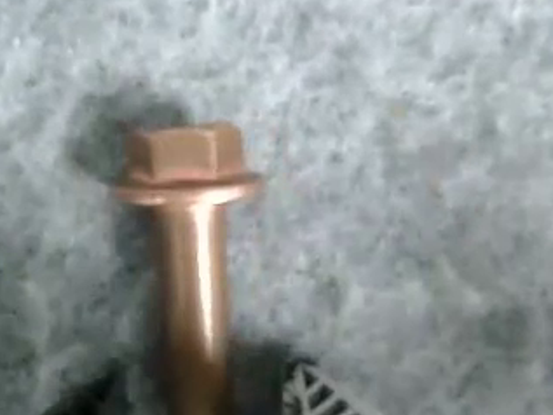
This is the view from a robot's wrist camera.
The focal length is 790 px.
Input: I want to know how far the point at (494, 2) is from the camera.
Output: 13.1 centimeters
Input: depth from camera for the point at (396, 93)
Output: 12.9 centimeters
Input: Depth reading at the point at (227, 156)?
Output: 11.1 centimeters
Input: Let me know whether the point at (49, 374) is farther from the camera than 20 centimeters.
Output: No
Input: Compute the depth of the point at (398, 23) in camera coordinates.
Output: 12.8 centimeters
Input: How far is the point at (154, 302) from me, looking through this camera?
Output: 12.2 centimeters
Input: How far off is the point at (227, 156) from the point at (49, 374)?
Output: 4.5 centimeters
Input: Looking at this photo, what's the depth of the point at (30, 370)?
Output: 11.9 centimeters
